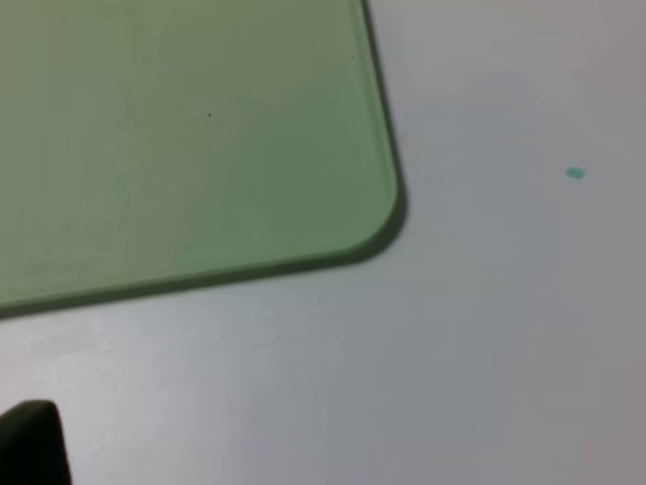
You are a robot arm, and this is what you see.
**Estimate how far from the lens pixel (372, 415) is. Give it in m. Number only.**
0.337

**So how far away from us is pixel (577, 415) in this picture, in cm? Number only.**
33.2

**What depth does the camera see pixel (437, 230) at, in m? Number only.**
0.364

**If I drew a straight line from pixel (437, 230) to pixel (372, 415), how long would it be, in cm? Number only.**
9.3

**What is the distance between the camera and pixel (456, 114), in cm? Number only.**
38.2

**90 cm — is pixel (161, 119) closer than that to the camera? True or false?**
True.

